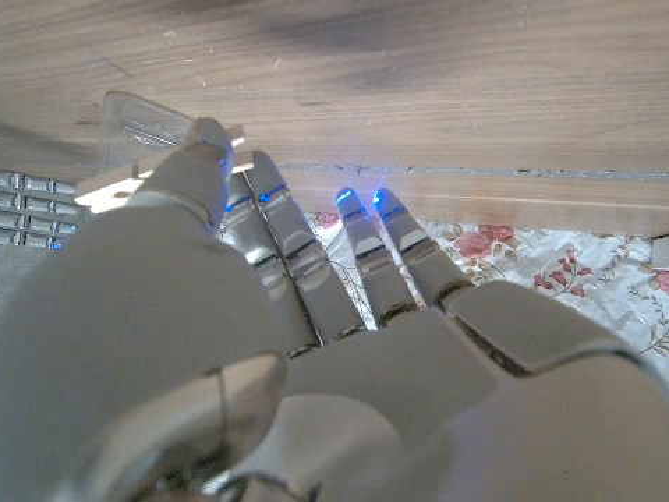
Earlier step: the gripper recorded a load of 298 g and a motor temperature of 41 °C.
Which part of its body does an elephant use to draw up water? Its trunk
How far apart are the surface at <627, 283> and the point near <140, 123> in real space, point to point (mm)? 703
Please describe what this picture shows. A grey robotic hand with blue lights on its fingers is holding a pale, flat object near a wooden surface, with a floral-patterned covering visible beyond it.
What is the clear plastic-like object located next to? It is next to the pale, flat object held by the robotic hand.
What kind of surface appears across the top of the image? A wood-grain surface
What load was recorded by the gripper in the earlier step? The gripper recorded a load of 298 g.
